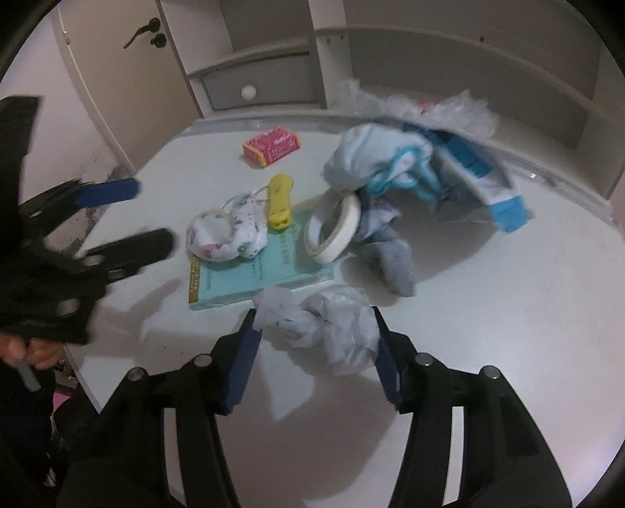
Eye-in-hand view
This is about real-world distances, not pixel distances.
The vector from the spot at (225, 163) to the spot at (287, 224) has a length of 15.5 centimeters.
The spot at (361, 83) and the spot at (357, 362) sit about 45.2 centimeters from each other.
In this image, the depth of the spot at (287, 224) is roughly 16.7 centimeters.
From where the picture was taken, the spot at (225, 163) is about 25.9 centimeters away.
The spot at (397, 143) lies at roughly 11.3 centimeters from the camera.
